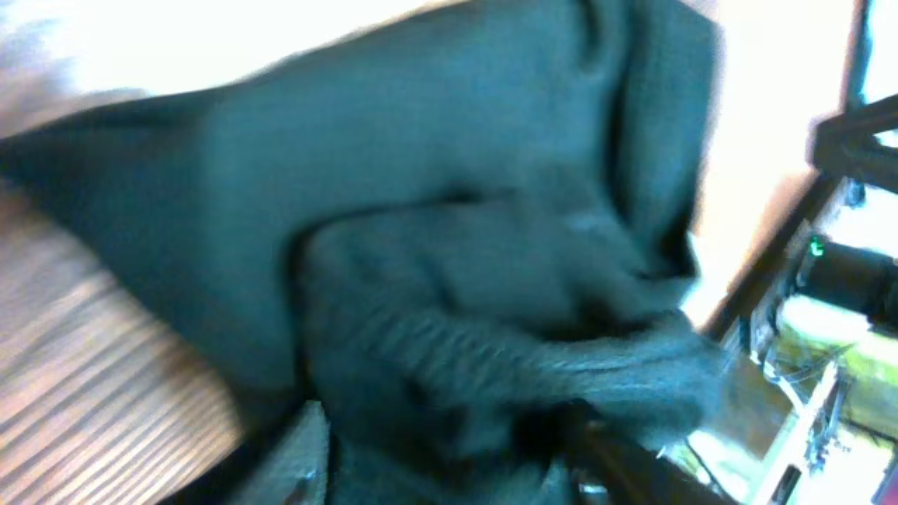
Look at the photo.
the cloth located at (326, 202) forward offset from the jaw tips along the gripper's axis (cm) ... 5.2
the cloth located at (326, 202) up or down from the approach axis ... up
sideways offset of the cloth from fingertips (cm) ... 3.5 to the left
